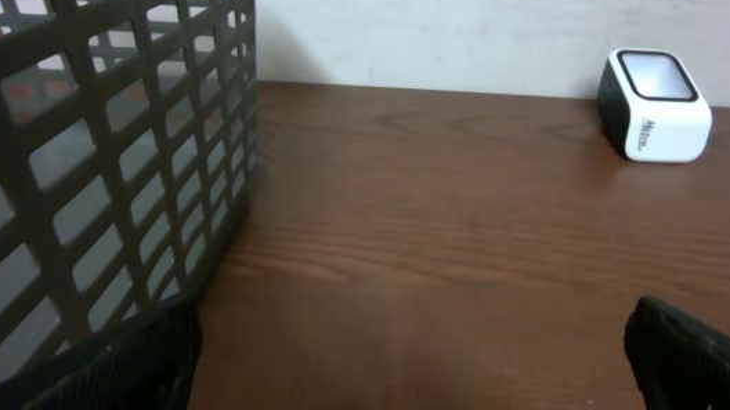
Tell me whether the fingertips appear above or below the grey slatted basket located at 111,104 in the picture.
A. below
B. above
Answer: A
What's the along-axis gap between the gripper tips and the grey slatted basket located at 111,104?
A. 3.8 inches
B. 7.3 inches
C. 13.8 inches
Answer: A
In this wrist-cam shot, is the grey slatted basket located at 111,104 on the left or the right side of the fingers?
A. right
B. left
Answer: B
